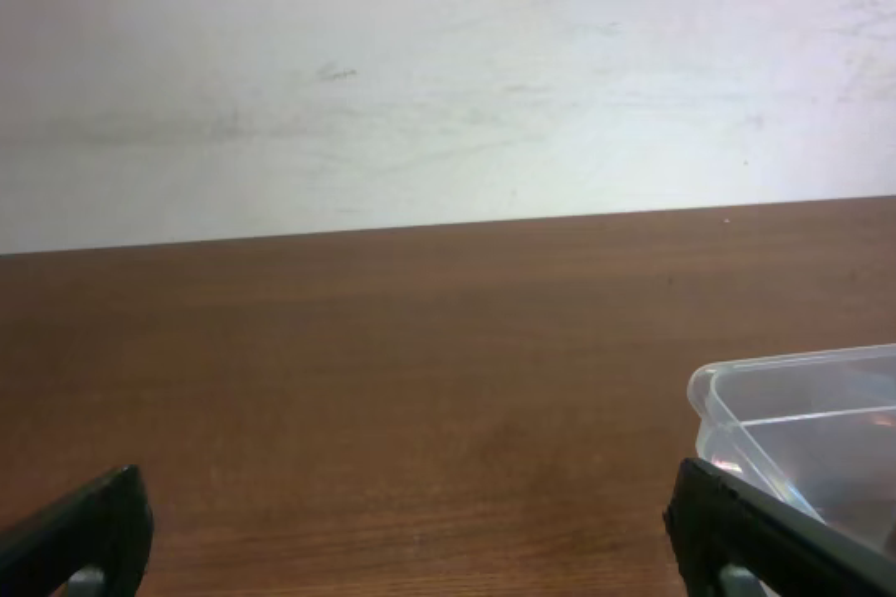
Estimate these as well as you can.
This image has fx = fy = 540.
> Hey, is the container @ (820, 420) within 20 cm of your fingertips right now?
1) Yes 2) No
2)
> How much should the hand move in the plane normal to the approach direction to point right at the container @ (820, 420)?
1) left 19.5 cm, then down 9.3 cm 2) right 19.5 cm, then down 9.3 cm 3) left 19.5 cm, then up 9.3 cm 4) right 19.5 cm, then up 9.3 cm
2)
